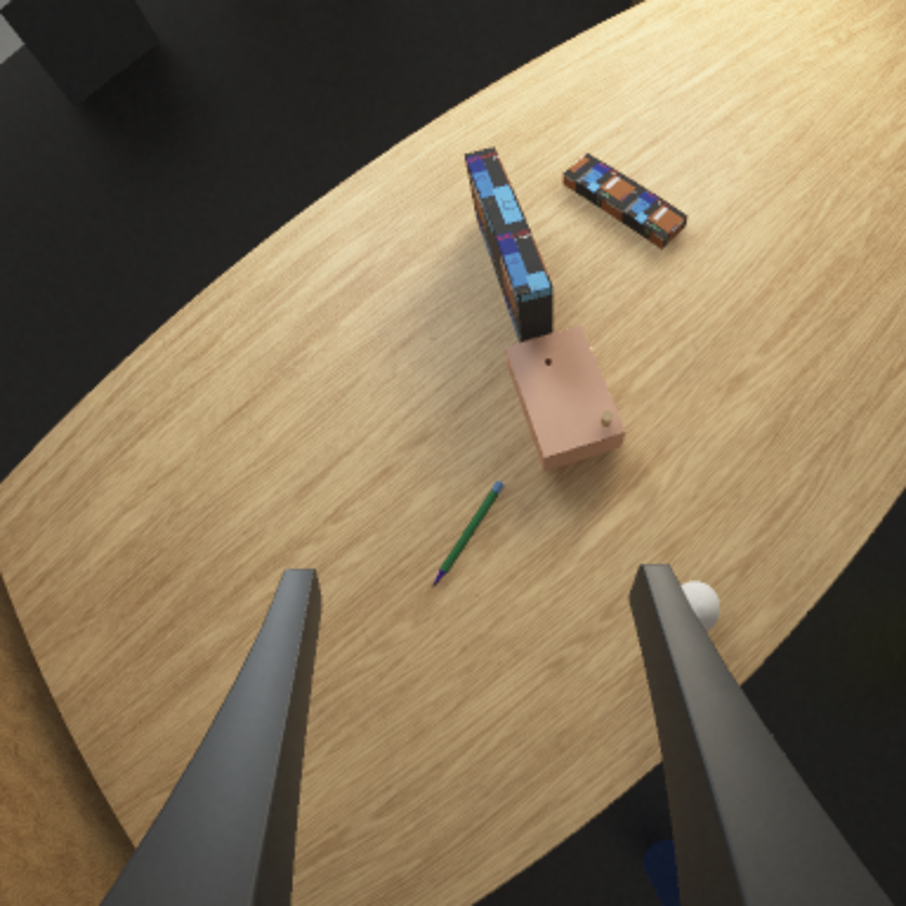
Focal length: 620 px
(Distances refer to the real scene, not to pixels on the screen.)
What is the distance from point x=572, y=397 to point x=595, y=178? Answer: roughly 267 mm
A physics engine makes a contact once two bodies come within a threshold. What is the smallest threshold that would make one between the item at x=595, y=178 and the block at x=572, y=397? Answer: roughly 143 mm
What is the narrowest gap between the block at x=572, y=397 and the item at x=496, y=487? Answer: roughly 36 mm
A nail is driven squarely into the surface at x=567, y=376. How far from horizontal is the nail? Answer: roughly 90 deg
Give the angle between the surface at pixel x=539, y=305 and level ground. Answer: roughly 90 deg
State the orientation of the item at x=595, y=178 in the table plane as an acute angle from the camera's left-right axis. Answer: roughly 46 deg
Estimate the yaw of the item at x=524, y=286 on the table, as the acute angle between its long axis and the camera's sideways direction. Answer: roughly 77 deg
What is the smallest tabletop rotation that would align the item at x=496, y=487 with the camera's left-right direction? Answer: roughly 57 deg
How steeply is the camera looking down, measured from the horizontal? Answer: roughly 69 deg
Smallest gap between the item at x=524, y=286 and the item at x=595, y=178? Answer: roughly 76 mm
